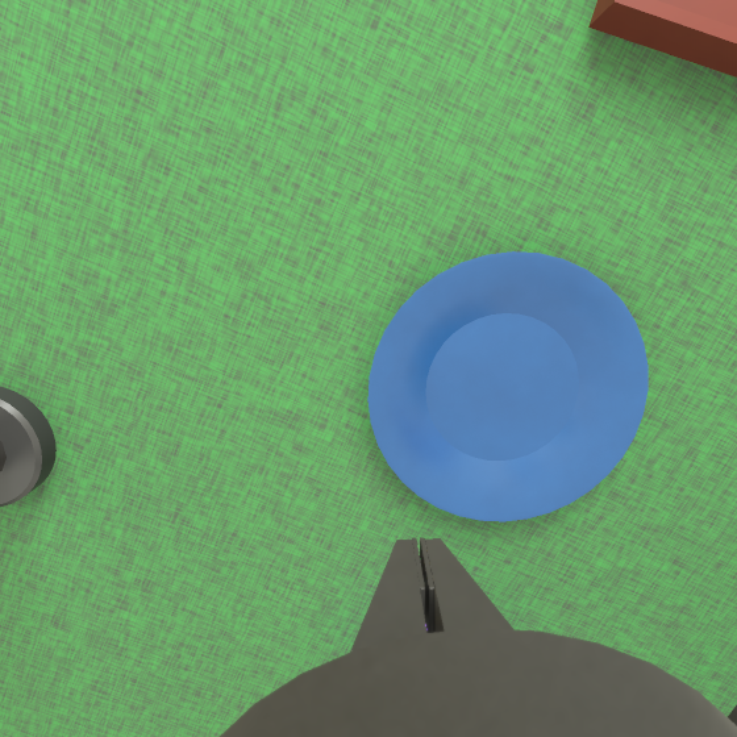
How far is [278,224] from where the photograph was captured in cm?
34.0

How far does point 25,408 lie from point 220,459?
0.142 m

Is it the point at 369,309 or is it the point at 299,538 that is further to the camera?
the point at 299,538

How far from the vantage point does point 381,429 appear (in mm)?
356

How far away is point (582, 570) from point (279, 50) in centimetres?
44.2

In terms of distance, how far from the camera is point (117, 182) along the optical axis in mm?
332

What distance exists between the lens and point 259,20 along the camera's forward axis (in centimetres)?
31.1

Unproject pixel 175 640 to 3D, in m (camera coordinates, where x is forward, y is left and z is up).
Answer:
(0.416, 0.161, -0.228)

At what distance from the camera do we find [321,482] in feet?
1.261

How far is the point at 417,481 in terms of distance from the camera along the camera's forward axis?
0.366 m

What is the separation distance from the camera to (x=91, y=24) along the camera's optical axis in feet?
1.019

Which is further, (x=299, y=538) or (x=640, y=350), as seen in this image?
(x=299, y=538)

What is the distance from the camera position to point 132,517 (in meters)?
0.390

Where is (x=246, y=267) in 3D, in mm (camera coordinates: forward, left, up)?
(346, 85, 70)

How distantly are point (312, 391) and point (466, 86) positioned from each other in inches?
9.04

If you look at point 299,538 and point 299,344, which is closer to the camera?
point 299,344

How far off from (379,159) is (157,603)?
0.385 meters

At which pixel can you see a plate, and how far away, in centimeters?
[508, 386], 36.4 centimeters
